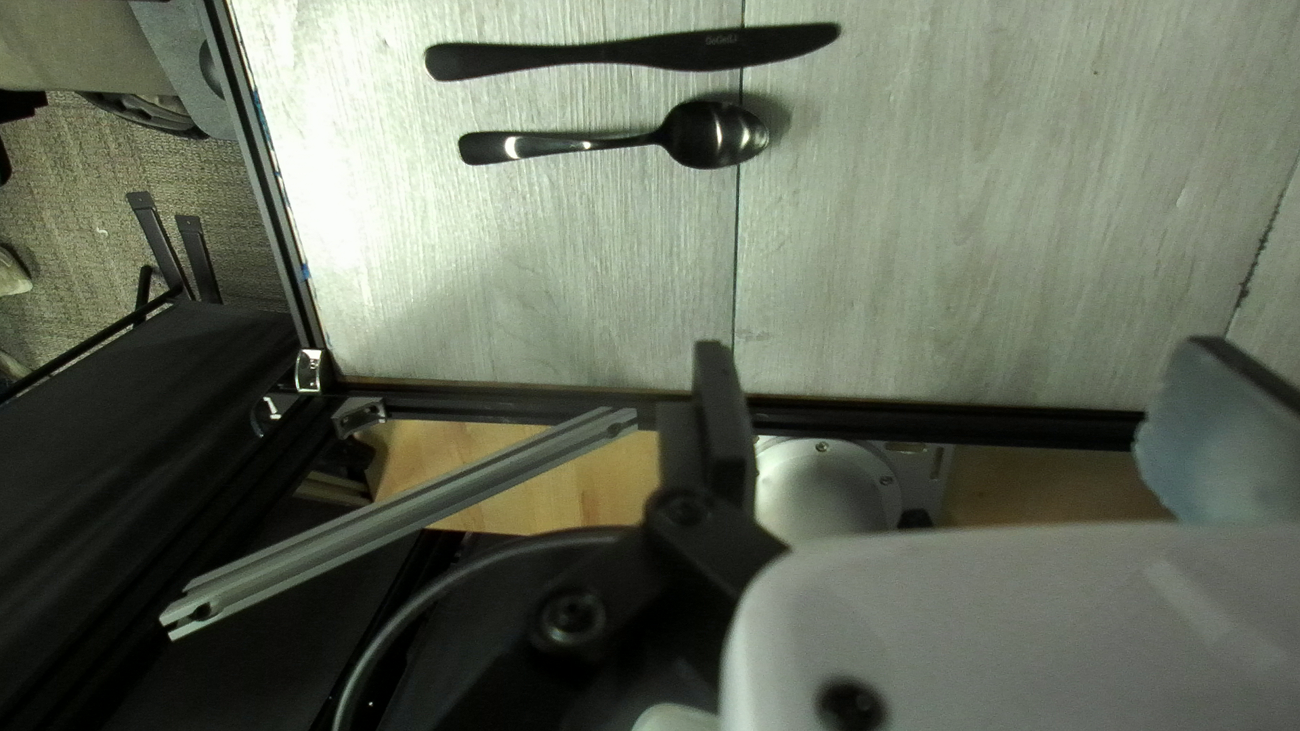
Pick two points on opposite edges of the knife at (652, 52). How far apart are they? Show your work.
Actual size ≈ 23.7 cm
Edge pixels: (426, 65), (828, 43)
Size in the image = √((828 − 426)² + (65 − 43)²) = 403 px
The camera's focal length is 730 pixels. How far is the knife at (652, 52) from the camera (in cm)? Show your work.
Distance from the camera = focal length × actual size / size in the image = 730 × 23.7 / 403 = 42.9 cm
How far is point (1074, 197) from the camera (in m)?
0.430
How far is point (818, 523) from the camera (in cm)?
46.4
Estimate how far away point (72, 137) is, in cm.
154.8
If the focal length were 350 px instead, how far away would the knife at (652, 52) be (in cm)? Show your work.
Distance from the camera = focal length × actual size / size in the image = 350 × 23.7 / 403 = 20.6 cm
